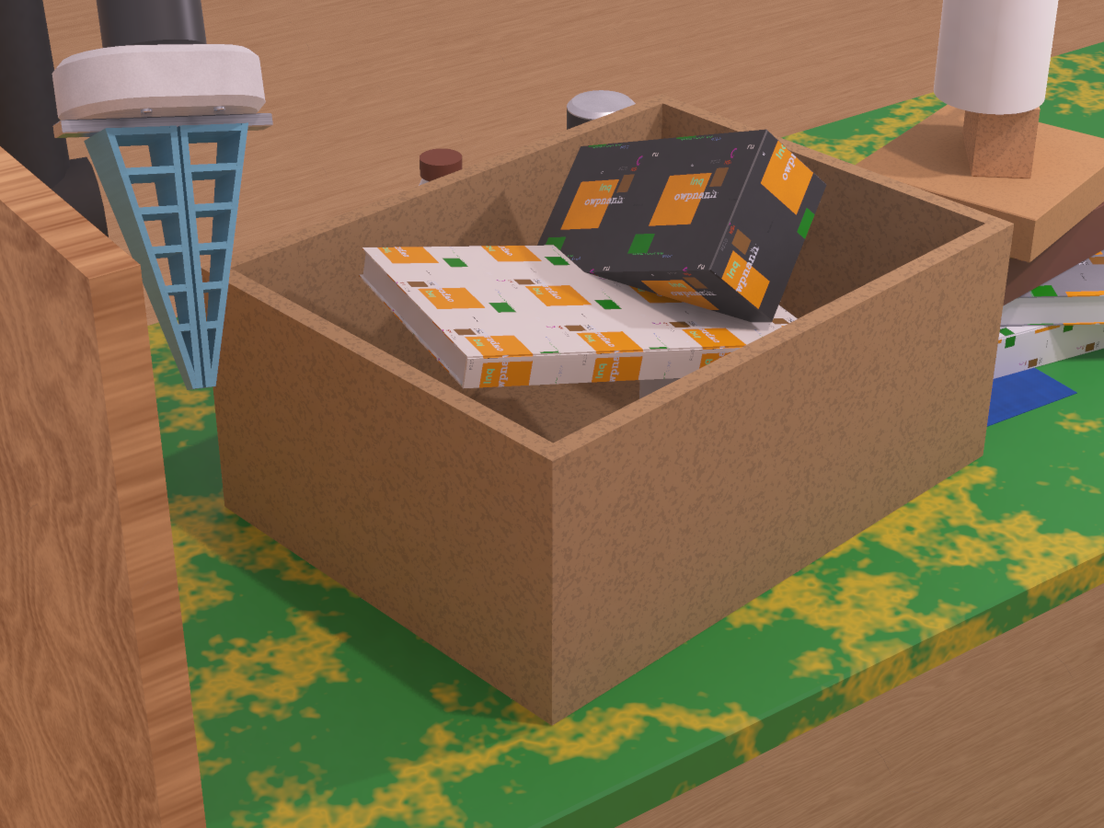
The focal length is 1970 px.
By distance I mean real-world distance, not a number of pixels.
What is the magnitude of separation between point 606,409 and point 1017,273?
0.989ft

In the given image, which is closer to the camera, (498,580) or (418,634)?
(498,580)

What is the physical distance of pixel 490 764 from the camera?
1.045m

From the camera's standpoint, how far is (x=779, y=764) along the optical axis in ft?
7.540

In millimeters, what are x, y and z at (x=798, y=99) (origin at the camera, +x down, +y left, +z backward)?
(-651, -510, -4076)

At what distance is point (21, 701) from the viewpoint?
0.978 metres

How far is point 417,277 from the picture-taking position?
116.7 centimetres

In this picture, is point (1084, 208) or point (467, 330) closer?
point (467, 330)

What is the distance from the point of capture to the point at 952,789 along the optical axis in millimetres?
2260

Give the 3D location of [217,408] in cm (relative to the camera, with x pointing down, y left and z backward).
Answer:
(-0.4, 20.7, -121.7)

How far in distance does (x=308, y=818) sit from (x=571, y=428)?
0.405 meters

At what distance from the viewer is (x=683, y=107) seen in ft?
4.553

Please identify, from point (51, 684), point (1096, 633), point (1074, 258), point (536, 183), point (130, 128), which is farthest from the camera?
point (1096, 633)

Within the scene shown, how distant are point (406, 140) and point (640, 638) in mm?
2886

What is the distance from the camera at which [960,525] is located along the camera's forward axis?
1.240 meters

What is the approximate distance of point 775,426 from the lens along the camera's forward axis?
1.118 metres

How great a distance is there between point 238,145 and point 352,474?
0.290 meters
